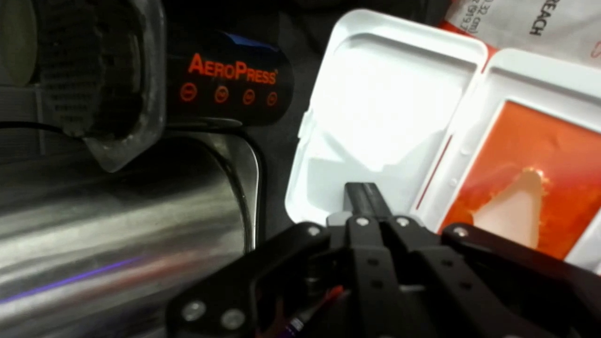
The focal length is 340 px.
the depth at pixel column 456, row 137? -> approximately 0.139 meters
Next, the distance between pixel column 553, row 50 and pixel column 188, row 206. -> approximately 0.218 meters
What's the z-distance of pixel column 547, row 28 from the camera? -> approximately 0.117 meters
